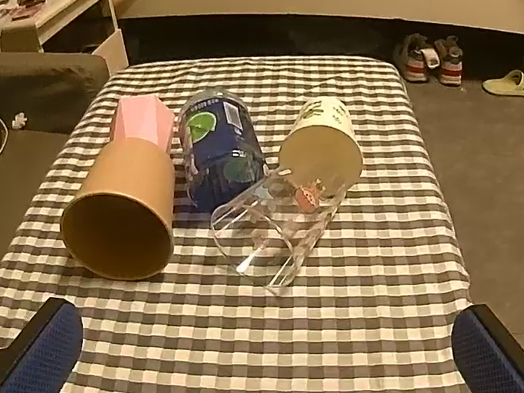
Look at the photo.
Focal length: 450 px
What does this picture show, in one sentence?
Several cups and a bottle-like container with a blue label lie on a checkered cloth, seen from between the two sides of a gripper.
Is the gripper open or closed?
The gripper is open.
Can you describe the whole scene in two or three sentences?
A brown cup, a pink faceted object, a container with a dark blue label, a pale cup and a clear, see-through container are grouped on a surface covered with a checkered cloth. The two sides of a gripper show at the lower left and lower right corners. Shoes sit on the floor in the background at the right.
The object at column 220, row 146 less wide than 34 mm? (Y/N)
N
